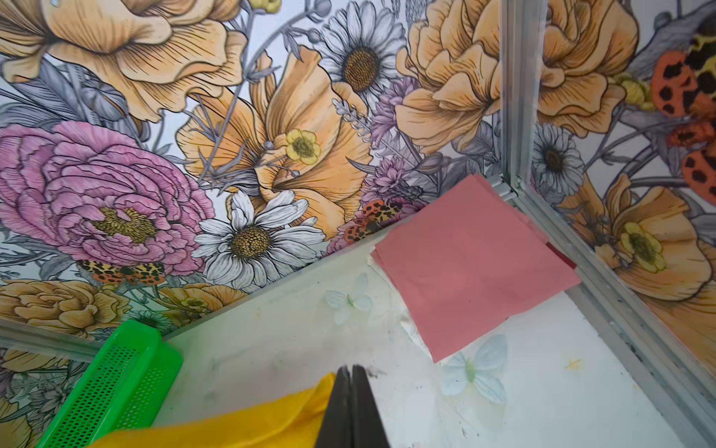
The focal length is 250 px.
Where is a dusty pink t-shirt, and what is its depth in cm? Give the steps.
Position in the image: (464, 271)
Edges: (404, 302), (533, 224)
Apparent span = sqrt((533 - 404)^2 + (302 - 224)^2) = 151 px
Actual span ≈ 23.1 cm
Distance = focal length * actual span / apparent span = 250 * 23.1 / 151 = 38.2 cm
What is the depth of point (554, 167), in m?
0.42
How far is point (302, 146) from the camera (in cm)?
42.9
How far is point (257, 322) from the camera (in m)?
0.61
